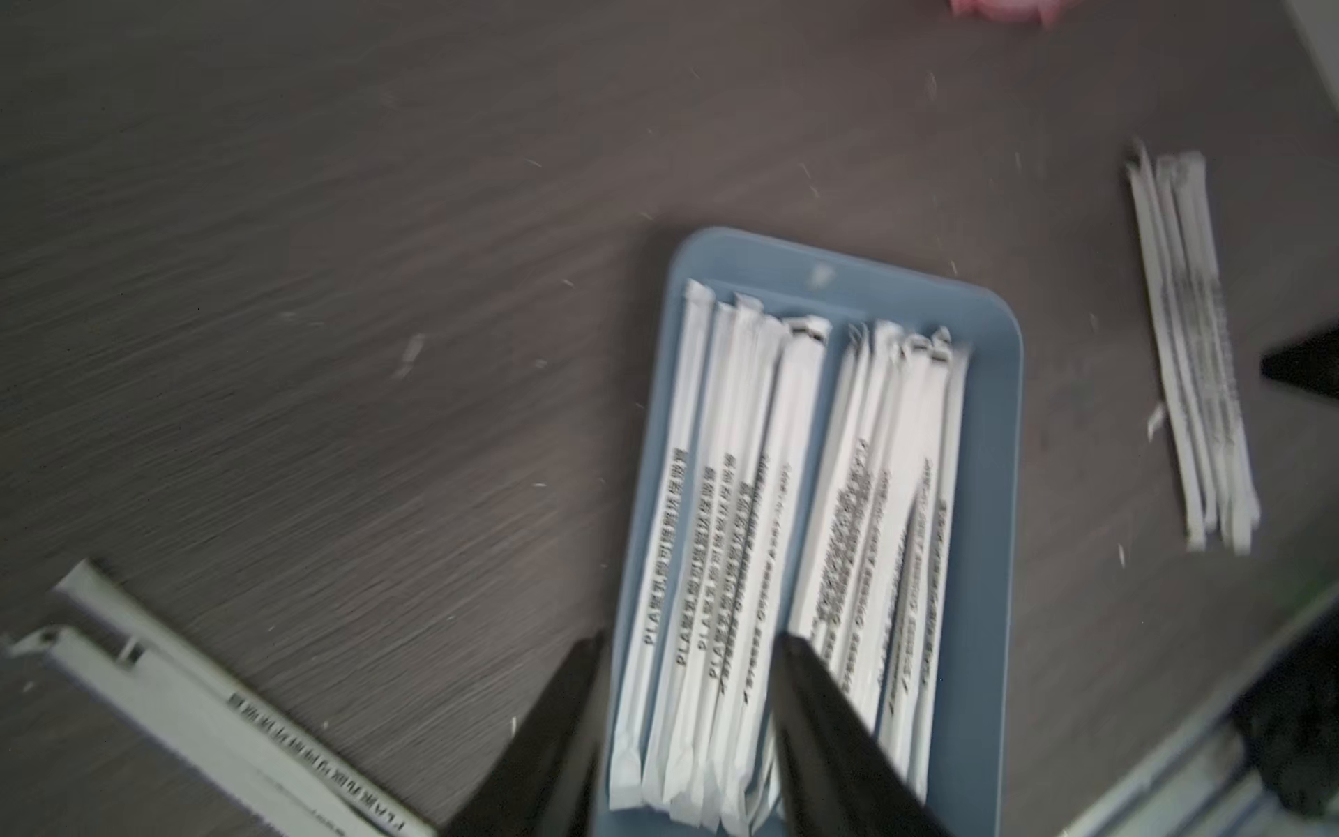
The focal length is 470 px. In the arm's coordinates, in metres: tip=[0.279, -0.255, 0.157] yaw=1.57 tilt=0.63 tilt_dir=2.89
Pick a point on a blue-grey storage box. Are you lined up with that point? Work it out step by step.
Blue-grey storage box: at (802, 280)
Where the gripper would land, going straight down: (632, 564)
Offset right in the image ~ 0.085 m
Offset up in the image ~ 0.129 m
Image right, in the arm's axes = (cos(yaw), sin(yaw)) = (cos(1.57), sin(1.57)) = (0.001, 1.000)
Image up, in the arm's axes = (-sin(yaw), cos(yaw)) = (-1.000, 0.001)
Move = offset right * image right + offset up * image up = 0.085 * (0.001, 1.000) + 0.129 * (-1.000, 0.001) = (-0.129, 0.085) m
New position = tip + move = (0.279, -0.255) + (-0.129, 0.085) = (0.150, -0.170) m
Length of the move = sqrt((-0.129)**2 + 0.085**2) = 0.154 m
Lined up (within 0.02 m)? 0.154 >= 0.02, so no
